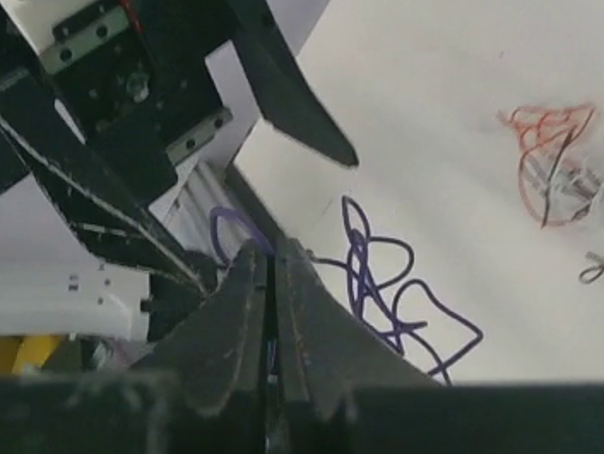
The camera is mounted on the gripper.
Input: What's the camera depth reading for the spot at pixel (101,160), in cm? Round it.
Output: 31
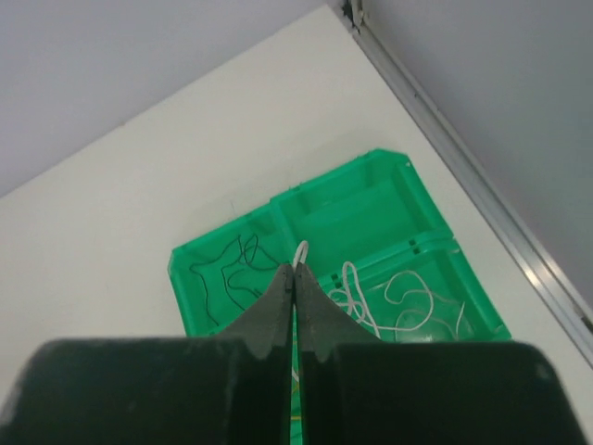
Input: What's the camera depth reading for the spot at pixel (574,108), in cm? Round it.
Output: 30
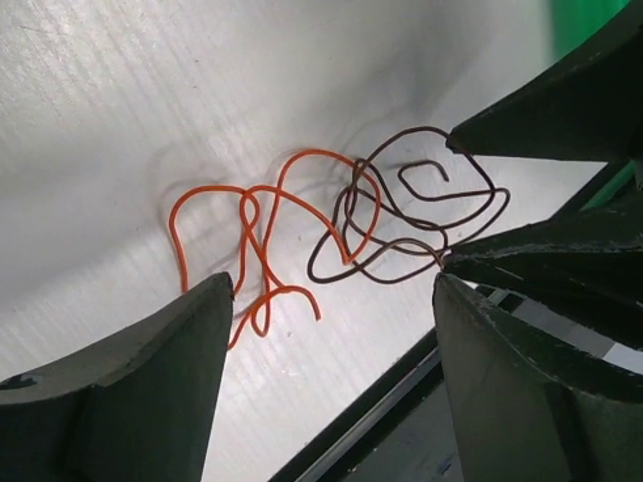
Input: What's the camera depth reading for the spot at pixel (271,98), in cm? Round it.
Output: 19
